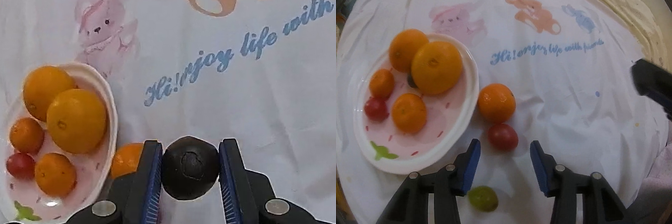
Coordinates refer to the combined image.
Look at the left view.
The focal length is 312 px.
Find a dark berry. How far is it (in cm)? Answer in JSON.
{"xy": [190, 166], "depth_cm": 11.0}
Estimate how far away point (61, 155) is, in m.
0.289
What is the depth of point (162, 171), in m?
0.113
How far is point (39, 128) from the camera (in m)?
0.330
